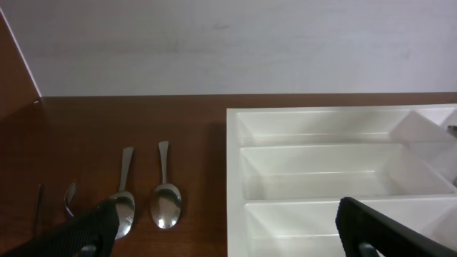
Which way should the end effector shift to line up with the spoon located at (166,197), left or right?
left
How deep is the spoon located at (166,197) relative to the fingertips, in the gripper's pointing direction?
16.1 cm
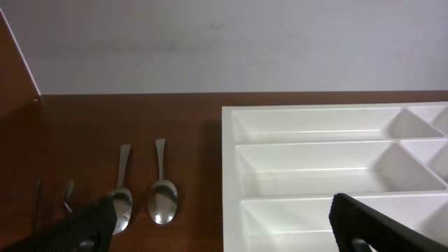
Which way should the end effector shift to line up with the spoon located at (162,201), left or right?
left
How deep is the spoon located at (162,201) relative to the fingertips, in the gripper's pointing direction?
15.0 cm
